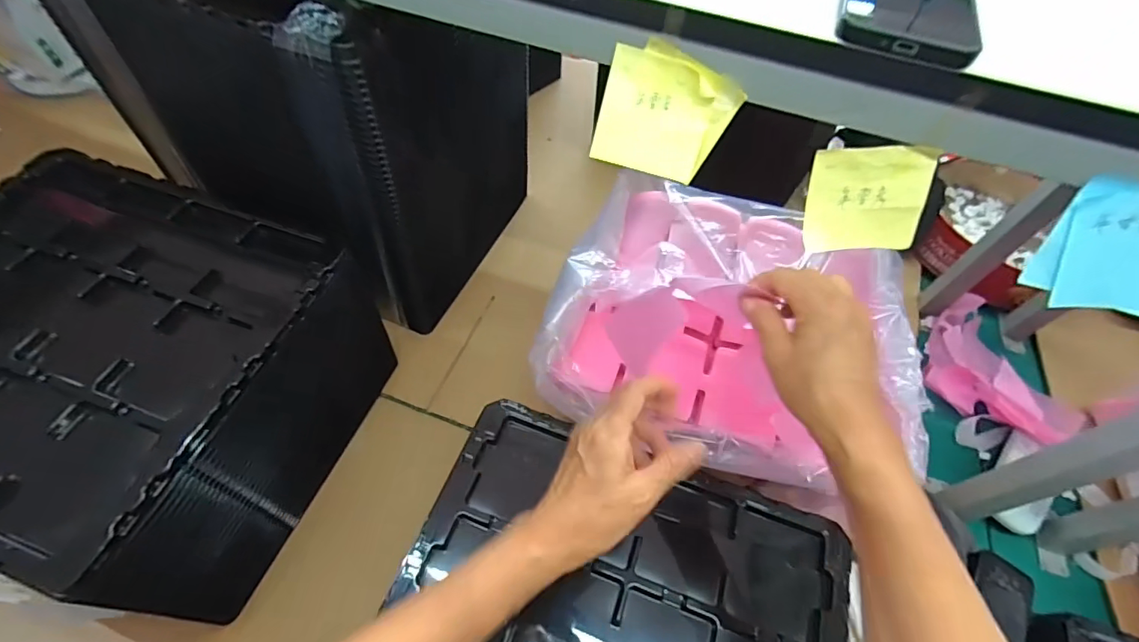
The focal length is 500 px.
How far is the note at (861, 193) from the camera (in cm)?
35.4
